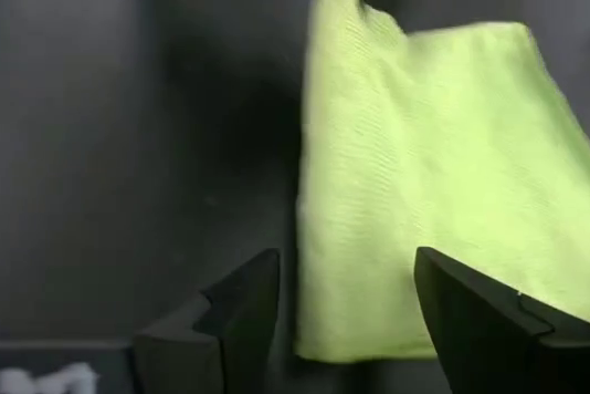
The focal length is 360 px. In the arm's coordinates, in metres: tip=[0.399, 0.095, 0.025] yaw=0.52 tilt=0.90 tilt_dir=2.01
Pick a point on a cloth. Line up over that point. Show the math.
Cloth: at (454, 165)
Spot straight below the gripper: (342, 272)
Gap right in the picture: about 0.052 m
Gap up in the picture: about 0.053 m
Picture right, in the arm's axes = (cos(yaw), sin(yaw)) = (cos(0.52), sin(0.52)) = (0.868, 0.497)
Picture up, in the arm's axes = (-sin(yaw), cos(yaw)) = (-0.497, 0.868)
Move = gap right * picture right + gap up * picture up = 0.052 * (0.868, 0.497) + 0.053 * (-0.497, 0.868) = (0.019, 0.072) m
New position = tip + move = (0.399, 0.095) + (0.019, 0.072) = (0.418, 0.167) m
Length of the move = sqrt(0.019^2 + 0.072^2) = 0.074 m
Lined up already (within 0.02 m)? 0.074 >= 0.02, so no
